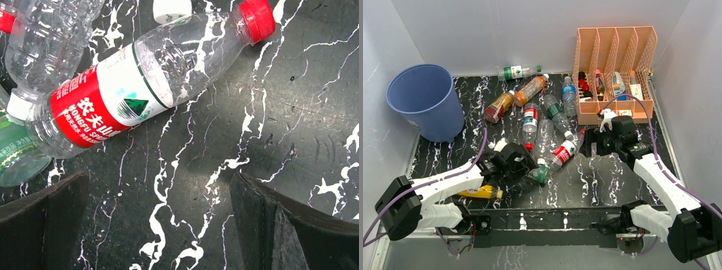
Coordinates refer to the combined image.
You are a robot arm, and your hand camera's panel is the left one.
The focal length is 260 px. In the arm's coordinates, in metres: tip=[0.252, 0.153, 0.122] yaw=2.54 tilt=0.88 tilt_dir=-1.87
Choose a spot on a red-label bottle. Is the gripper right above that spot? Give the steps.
Red-label bottle: pixel (110, 96)
Where the gripper would land: (200, 160)
Offset right in the picture ≈ -0.058 m
Offset up in the picture ≈ 0.054 m
Picture right, in the arm's axes = (cos(yaw), sin(yaw)) = (cos(2.54), sin(2.54)) = (-0.824, 0.566)
Picture up, in the arm's axes = (-sin(yaw), cos(yaw)) = (-0.566, -0.824)
Move = offset right × picture right + offset up × picture up = -0.058 × (-0.824, 0.566) + 0.054 × (-0.566, -0.824) = (0.017, -0.077) m
Goal = tip + move = (0.252, 0.153) + (0.017, -0.077) = (0.269, 0.076) m
Length of the move = √(0.017² + (-0.077)²) = 0.079 m
Lined up (within 0.02 m)? 0.079 ≥ 0.02, so no
